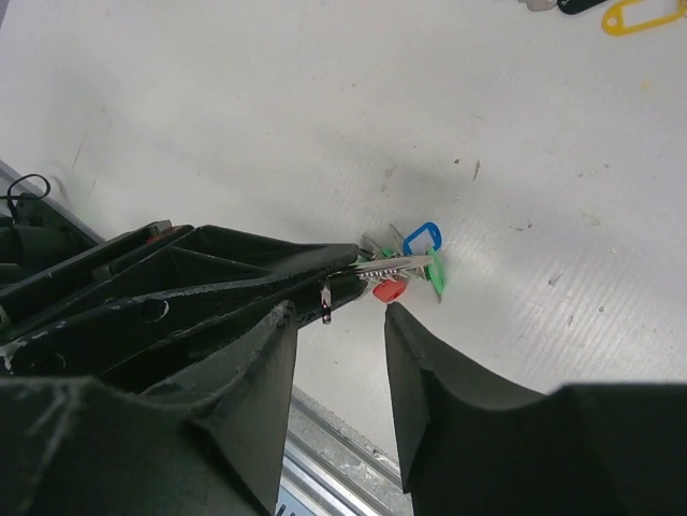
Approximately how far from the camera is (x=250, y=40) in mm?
388

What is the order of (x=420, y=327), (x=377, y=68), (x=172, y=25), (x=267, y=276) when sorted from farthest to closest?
(x=172, y=25) > (x=377, y=68) > (x=267, y=276) > (x=420, y=327)

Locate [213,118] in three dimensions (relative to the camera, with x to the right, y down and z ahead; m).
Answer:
(-0.128, -0.138, 0.403)

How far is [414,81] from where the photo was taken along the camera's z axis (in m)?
0.333

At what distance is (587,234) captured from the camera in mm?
289

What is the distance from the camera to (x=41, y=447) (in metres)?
0.031

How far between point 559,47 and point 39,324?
13.56 inches

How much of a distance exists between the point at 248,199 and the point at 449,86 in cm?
19.9

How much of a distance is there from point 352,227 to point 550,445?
12.46 inches

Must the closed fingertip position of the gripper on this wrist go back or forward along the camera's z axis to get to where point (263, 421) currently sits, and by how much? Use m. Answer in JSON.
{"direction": "back", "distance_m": 0.062}

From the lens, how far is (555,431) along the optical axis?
38 millimetres

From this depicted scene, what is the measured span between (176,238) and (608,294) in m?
0.276

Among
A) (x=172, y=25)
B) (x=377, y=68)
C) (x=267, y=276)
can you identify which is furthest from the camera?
(x=172, y=25)

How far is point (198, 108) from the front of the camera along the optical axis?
41.0cm

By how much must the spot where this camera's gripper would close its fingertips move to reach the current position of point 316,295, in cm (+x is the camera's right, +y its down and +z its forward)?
(-1.0, -0.4, 1.6)

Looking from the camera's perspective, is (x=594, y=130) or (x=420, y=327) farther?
(x=594, y=130)

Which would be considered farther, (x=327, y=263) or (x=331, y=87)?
(x=331, y=87)

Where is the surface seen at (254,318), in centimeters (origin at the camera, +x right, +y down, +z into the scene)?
(-3.4, 2.2, 15.7)

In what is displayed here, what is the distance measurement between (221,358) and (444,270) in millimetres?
254

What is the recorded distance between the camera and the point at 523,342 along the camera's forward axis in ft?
0.996

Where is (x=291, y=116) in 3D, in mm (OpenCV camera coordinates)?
(-48, -129, 373)

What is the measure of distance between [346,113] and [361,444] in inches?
10.99

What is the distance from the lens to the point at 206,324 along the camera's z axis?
5.83 inches

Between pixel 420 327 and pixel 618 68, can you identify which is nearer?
pixel 420 327

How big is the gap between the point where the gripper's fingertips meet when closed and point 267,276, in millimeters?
32

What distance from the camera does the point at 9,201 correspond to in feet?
1.593

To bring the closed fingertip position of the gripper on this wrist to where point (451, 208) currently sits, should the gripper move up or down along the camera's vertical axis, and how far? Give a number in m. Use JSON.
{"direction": "up", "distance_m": 0.058}
